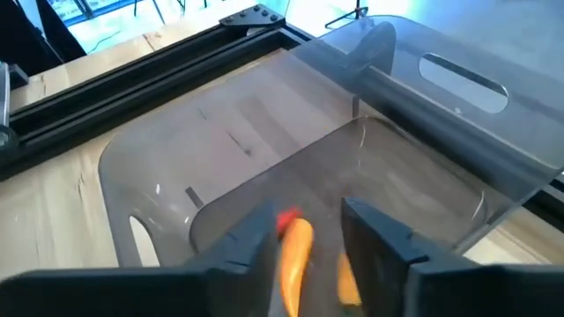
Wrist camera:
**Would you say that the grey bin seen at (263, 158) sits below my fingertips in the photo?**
No

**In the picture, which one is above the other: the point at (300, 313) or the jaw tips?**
The jaw tips

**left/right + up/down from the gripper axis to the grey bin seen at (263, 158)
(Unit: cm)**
3.0 cm left, 2.4 cm down

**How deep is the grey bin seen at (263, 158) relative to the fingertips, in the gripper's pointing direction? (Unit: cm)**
Approx. 11.9 cm

